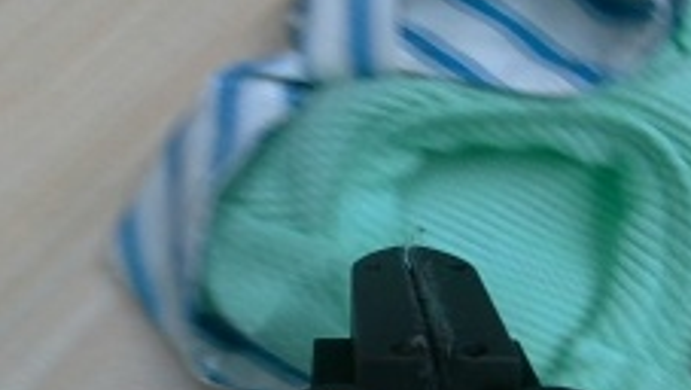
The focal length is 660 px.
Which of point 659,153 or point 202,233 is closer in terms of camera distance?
point 202,233

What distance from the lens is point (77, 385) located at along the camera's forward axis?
0.407ft

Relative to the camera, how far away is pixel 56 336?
5.05 inches

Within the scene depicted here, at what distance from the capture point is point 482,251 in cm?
14.3

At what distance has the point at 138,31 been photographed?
6.53 inches

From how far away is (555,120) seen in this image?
0.479ft

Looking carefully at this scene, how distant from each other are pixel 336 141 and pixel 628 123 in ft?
0.225

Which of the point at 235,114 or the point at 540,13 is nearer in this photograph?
the point at 235,114

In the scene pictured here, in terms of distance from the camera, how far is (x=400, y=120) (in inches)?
5.22

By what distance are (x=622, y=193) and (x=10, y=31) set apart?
149 mm

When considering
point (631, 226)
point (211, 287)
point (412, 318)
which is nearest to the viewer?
point (412, 318)

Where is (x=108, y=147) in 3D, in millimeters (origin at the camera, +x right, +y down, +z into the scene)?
(-53, -10, 150)

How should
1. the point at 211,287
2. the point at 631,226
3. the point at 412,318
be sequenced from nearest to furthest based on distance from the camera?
the point at 412,318
the point at 211,287
the point at 631,226

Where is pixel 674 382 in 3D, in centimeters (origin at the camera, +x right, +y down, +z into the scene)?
(6.8, 3.8, 13.2)

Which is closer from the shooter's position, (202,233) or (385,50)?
(202,233)

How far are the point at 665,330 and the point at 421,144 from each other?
0.213 ft

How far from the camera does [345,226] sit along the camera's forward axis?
4.71 inches

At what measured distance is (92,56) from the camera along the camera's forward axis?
162 mm

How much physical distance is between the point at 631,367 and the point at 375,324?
7.8 cm

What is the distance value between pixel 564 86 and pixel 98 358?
0.118 metres

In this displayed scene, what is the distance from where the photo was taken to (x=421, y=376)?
74 mm

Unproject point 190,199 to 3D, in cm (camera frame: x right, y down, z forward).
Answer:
(-3.0, 0.1, 13.0)
